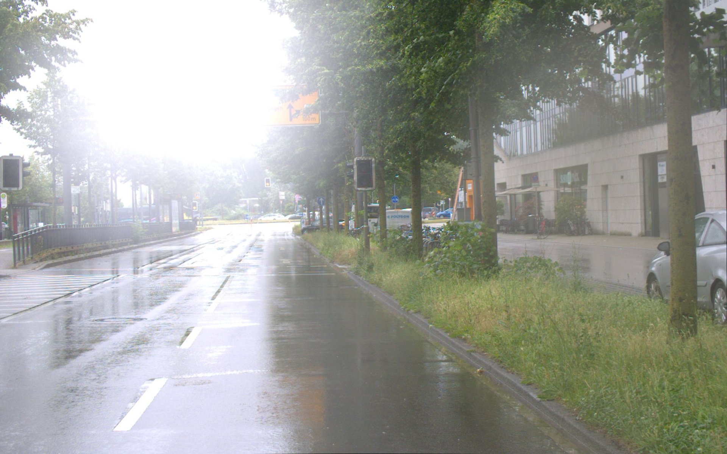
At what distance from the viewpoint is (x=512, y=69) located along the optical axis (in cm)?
2084

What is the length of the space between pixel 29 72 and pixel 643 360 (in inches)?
911

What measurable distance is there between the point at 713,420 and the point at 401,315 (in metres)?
12.7

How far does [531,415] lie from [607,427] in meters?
2.24

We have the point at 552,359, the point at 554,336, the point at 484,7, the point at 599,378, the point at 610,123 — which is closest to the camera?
the point at 599,378

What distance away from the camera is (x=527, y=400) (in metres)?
10.5

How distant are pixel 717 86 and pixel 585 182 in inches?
2386

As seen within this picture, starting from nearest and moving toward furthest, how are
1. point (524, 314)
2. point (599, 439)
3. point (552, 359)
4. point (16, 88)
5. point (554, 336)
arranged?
point (599, 439) → point (552, 359) → point (554, 336) → point (524, 314) → point (16, 88)

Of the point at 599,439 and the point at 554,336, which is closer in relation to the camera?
the point at 599,439

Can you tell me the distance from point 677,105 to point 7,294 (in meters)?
19.0

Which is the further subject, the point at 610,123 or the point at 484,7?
the point at 484,7

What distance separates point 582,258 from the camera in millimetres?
17296

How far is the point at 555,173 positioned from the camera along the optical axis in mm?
78127

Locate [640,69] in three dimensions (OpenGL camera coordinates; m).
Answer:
(2.48, 1.35, -11.49)

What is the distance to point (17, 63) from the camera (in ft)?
97.3

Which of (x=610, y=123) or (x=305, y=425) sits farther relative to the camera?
(x=305, y=425)

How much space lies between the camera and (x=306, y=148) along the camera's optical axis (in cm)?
6154

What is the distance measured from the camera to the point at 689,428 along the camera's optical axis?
7.72 m

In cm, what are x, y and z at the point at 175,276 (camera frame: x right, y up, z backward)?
(-789, -227, -5512)

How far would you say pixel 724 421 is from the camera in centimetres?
746

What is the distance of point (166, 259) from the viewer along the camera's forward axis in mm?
55105

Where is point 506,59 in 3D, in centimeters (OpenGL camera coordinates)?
(225, 252, -2012)

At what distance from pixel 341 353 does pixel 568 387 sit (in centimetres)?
4589
